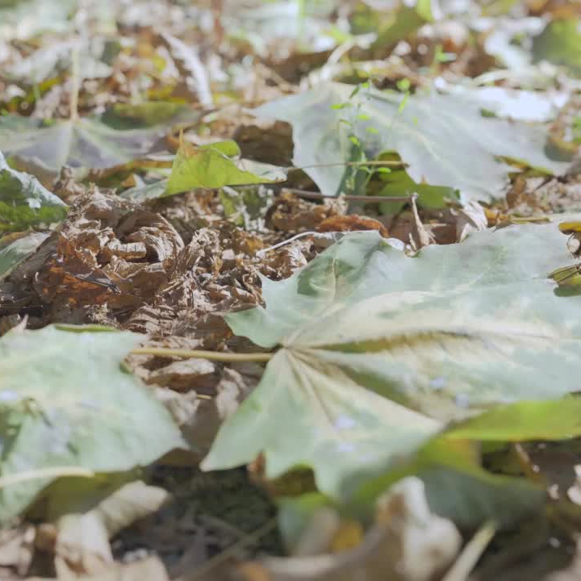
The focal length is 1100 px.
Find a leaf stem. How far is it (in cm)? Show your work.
Pixel: (206, 355)
Edges: (130, 350), (272, 357)
Size in pixels = sqrt((272 - 130)**2 + (357 - 350)**2) = 142 px
Real size ~ 4.4 cm
Depth = focal length * real size / size in pixels = 1100 * 4.4 / 142 = 34.1 cm
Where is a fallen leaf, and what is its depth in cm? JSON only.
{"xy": [51, 415], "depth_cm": 31.6}
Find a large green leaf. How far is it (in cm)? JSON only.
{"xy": [447, 345], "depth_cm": 32.9}
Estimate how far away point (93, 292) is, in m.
0.411
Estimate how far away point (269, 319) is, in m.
0.354
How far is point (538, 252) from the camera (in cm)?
37.2
